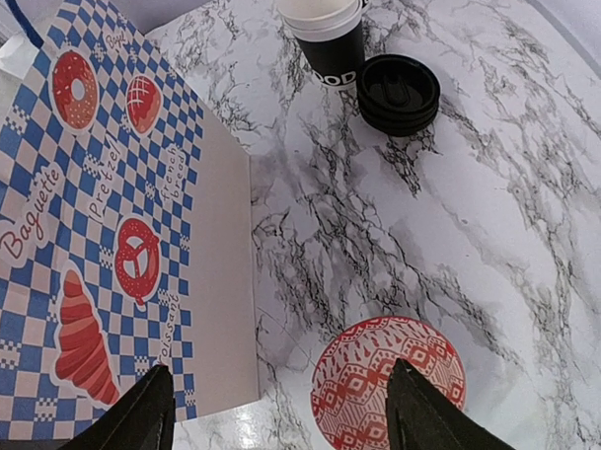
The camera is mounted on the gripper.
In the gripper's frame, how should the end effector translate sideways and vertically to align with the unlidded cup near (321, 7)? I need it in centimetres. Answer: 4.3 centimetres to the right, 14.1 centimetres up
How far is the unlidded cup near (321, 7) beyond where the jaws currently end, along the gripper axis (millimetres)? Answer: 287 millimetres
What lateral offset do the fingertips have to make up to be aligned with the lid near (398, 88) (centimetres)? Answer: 13.2 centimetres to the right
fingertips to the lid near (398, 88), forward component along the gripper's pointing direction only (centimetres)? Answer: 30.0 centimetres
